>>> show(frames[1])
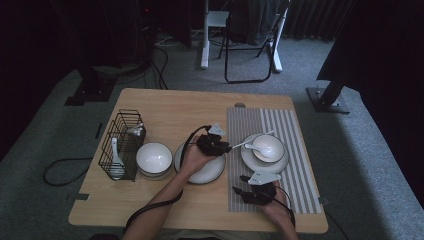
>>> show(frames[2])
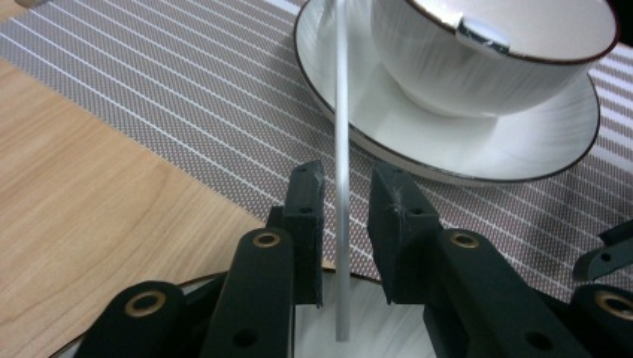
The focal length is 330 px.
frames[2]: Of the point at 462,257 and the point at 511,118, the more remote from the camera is the point at 511,118.
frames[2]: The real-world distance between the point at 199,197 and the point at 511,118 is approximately 187 millimetres.
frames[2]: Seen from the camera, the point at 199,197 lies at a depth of 156 millimetres.
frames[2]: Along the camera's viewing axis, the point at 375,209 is 96 millimetres out.
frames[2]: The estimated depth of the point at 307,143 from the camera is 181 millimetres.
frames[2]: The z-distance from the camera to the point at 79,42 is 202 millimetres.
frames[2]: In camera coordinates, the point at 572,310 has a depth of 58 millimetres.
